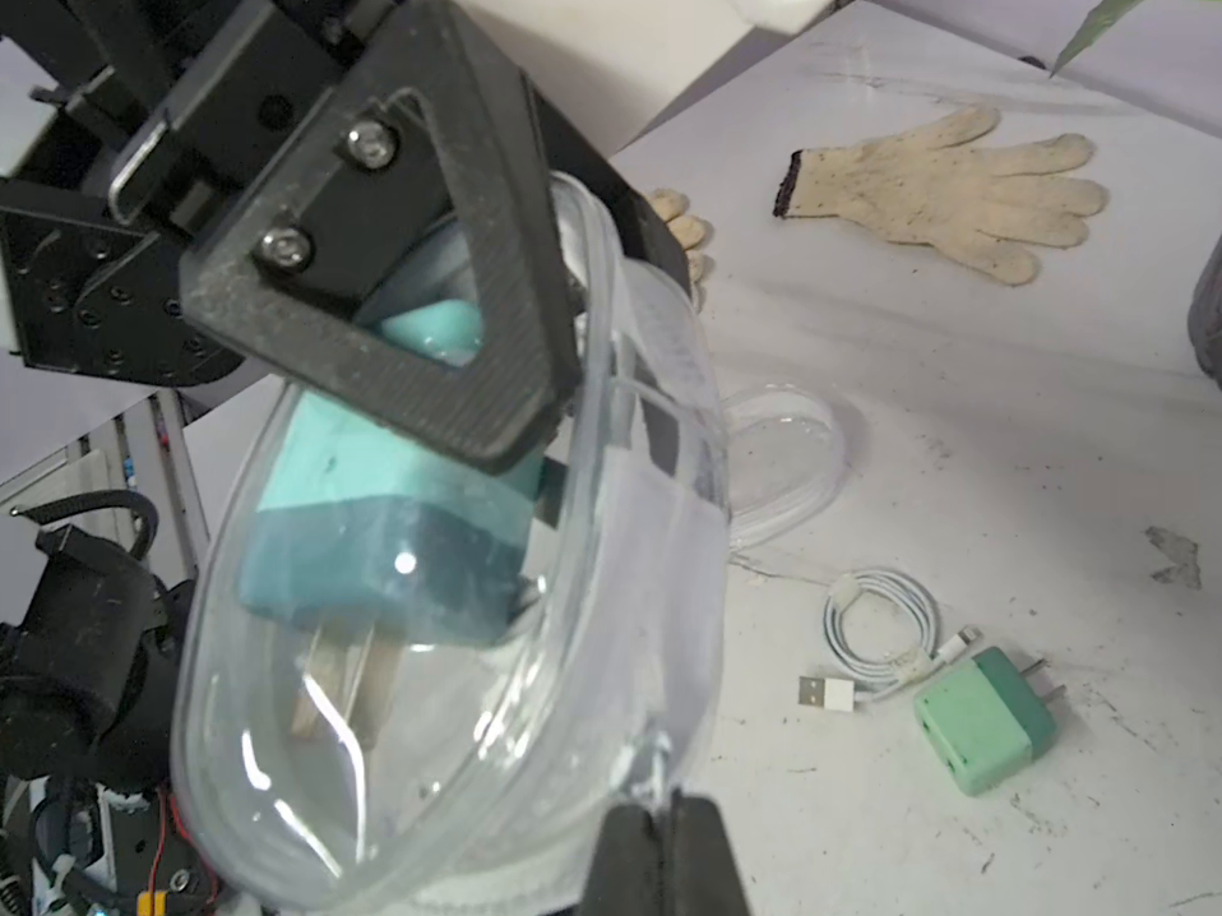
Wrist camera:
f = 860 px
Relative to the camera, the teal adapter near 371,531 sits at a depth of 12cm.
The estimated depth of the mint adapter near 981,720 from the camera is 37cm.
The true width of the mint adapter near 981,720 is 5cm.
